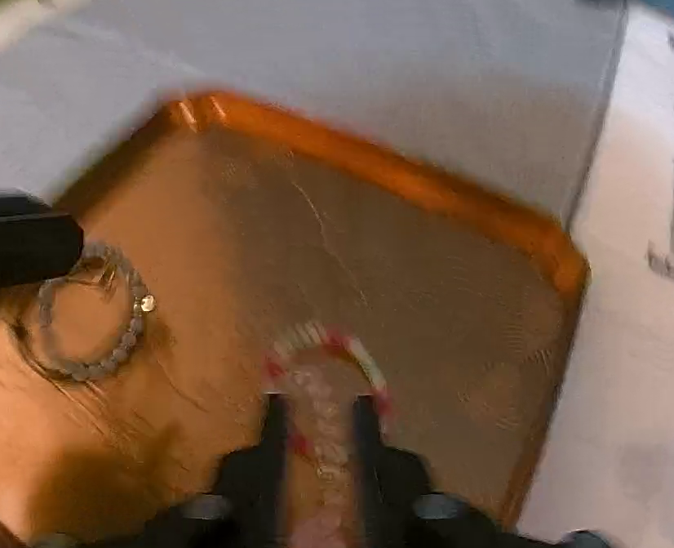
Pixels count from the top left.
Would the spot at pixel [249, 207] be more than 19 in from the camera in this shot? no
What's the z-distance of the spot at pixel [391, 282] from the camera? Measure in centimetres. 22.7 cm
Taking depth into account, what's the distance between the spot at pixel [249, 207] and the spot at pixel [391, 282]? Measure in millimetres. 82 mm
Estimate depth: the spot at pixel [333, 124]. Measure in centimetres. 29.5 cm
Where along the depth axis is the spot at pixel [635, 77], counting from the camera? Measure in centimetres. 37.7 cm
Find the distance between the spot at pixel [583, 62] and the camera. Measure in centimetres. 37.8 cm
